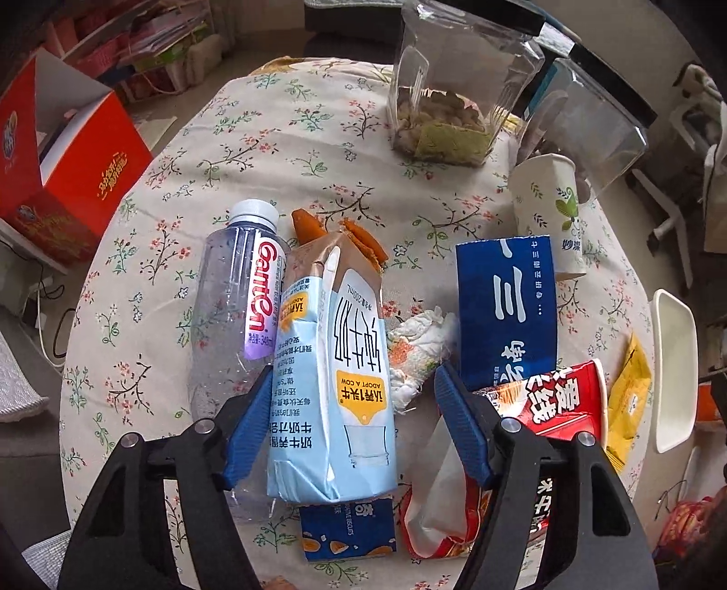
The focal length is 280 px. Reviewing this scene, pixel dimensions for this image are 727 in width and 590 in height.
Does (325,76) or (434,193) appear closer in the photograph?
(434,193)

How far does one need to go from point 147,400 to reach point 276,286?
135 mm

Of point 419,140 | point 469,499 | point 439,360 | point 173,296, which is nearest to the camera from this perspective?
point 469,499

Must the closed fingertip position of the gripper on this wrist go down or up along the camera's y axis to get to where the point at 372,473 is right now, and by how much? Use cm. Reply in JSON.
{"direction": "down", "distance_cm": 3.4}

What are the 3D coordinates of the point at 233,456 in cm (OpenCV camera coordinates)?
(-3.5, 4.4, 6.5)

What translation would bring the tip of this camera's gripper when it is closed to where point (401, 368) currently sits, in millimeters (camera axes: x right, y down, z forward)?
(23, 1, 13)

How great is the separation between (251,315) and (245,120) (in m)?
0.229

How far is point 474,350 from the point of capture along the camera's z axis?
0.427ft

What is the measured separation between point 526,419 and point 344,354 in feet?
0.286

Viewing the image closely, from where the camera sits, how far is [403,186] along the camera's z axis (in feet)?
0.682

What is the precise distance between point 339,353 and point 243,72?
1.070m

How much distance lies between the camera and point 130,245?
182mm

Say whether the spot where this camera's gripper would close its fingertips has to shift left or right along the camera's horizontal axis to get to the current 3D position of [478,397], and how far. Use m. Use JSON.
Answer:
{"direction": "right", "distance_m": 0.042}

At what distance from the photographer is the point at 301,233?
17.6 centimetres

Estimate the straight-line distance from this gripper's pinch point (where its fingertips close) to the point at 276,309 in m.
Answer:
0.050

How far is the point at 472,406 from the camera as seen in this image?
0.274 ft

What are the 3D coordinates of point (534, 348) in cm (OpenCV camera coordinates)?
(9.0, 2.5, 12.2)

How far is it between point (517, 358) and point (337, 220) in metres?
0.148

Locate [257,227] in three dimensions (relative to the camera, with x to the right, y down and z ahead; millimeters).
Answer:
(-56, -41, 146)

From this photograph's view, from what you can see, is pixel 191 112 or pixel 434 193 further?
pixel 191 112

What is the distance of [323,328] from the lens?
113 millimetres

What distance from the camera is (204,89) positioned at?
645 millimetres

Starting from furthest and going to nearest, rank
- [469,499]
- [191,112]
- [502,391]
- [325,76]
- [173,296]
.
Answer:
1. [191,112]
2. [325,76]
3. [173,296]
4. [502,391]
5. [469,499]

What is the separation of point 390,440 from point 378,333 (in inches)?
2.18

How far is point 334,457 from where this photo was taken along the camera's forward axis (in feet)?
0.287

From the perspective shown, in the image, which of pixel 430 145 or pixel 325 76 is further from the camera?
pixel 325 76

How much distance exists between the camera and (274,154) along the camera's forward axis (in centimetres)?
21.4
